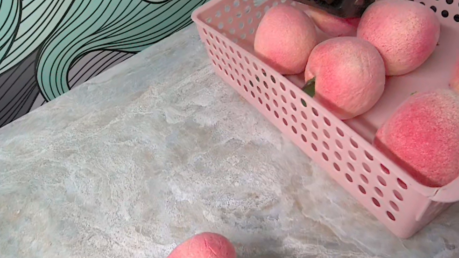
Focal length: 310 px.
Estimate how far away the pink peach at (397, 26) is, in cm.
30.6
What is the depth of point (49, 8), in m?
0.502
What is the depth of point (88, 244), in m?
0.343
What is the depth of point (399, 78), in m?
0.340
